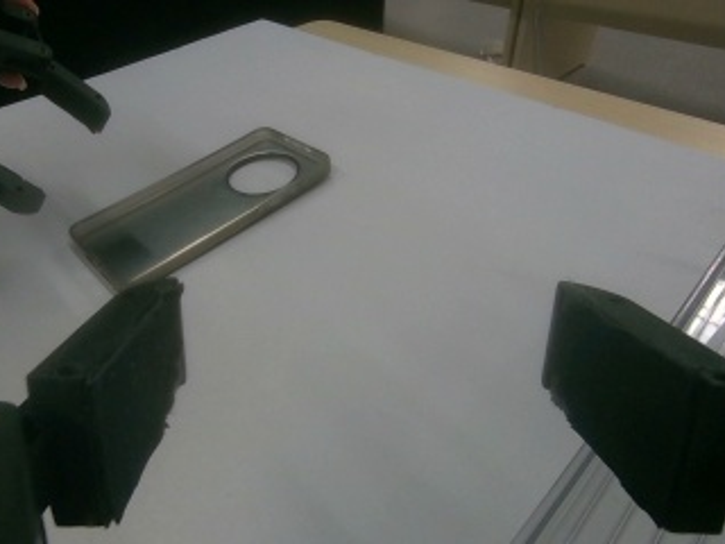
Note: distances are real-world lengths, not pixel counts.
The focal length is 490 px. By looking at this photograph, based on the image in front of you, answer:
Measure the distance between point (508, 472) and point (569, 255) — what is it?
0.452 ft

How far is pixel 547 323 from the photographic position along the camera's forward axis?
24.4 centimetres

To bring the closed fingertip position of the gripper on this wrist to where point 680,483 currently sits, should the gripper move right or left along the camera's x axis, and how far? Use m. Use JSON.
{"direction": "right", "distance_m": 0.045}

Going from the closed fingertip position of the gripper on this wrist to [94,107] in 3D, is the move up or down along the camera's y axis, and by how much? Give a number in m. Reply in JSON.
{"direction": "up", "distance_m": 0.105}

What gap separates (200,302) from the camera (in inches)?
10.21

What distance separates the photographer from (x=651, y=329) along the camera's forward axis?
0.08 metres

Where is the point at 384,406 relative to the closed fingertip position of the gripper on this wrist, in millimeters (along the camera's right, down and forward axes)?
(10, 51, 98)

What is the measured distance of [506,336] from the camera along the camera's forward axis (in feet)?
0.78

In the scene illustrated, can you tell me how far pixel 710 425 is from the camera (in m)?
0.07

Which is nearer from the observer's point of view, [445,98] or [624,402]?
[624,402]

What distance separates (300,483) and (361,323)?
3.35 inches

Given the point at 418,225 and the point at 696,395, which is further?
the point at 418,225

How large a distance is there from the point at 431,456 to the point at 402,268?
11.0cm

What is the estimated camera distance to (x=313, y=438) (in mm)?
201

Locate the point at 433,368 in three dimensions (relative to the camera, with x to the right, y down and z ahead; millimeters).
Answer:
(32, 43, 226)

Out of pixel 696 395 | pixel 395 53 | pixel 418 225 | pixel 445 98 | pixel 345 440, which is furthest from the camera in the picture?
pixel 395 53

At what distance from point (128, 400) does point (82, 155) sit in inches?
15.08

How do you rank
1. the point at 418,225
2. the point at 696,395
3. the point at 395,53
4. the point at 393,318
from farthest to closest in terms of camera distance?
the point at 395,53 > the point at 418,225 > the point at 393,318 > the point at 696,395

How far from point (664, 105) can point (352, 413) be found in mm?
2081

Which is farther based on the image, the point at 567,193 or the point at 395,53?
the point at 395,53

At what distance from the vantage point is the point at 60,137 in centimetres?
40.2

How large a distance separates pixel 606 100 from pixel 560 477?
385 millimetres

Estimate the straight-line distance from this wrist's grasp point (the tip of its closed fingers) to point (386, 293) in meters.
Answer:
0.15

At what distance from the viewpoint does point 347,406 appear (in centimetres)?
21.1

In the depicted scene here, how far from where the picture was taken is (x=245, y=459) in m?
0.19

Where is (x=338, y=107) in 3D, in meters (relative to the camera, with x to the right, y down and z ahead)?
(-0.021, -0.142, 0.425)

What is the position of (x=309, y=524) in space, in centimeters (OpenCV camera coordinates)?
(-1.9, 9.1, 17.6)
